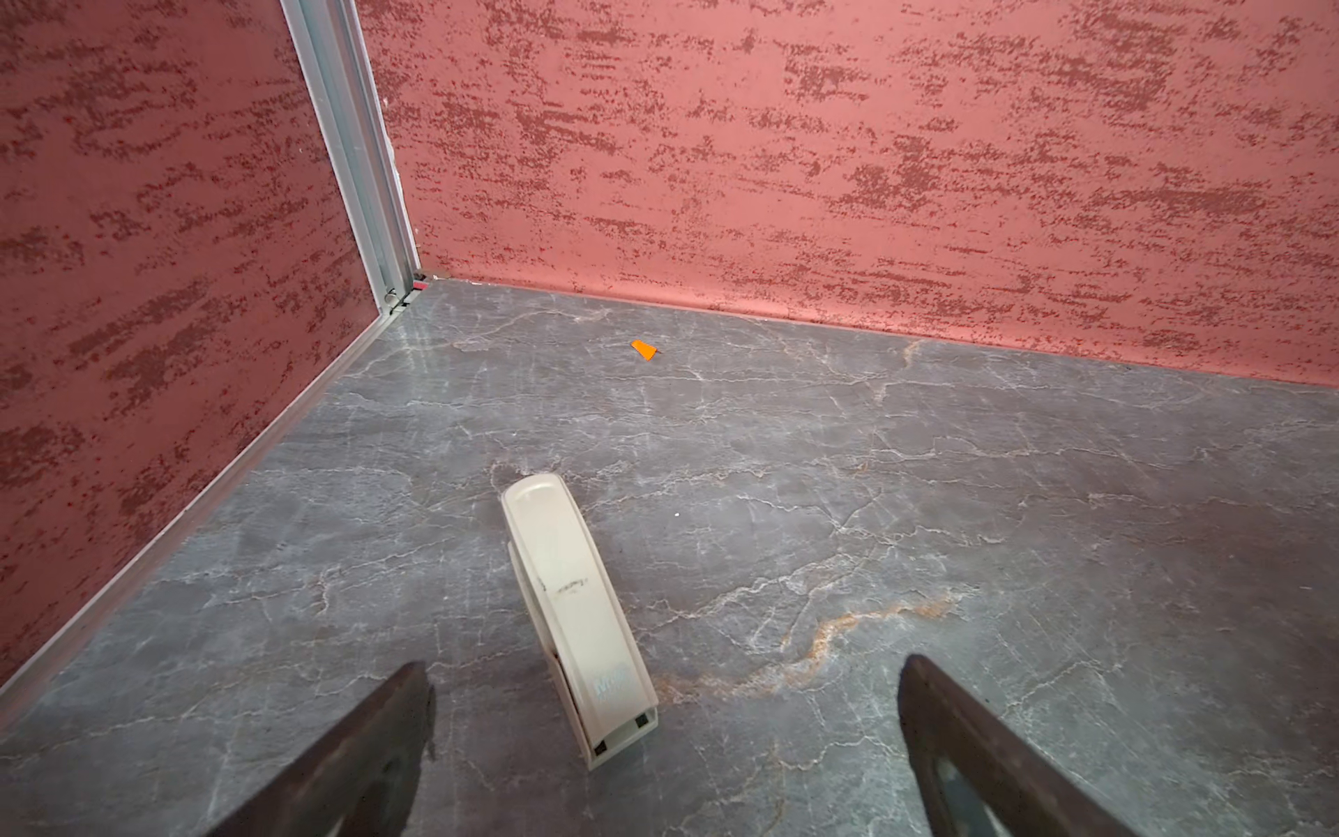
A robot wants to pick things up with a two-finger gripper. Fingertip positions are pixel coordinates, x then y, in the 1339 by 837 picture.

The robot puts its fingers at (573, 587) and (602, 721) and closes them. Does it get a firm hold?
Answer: No

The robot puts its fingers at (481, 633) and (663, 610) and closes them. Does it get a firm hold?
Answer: Yes

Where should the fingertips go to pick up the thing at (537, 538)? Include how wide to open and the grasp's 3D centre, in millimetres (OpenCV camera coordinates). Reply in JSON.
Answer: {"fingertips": [[515, 646], [627, 585]], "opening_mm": 51, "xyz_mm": [-38, 78, 197]}

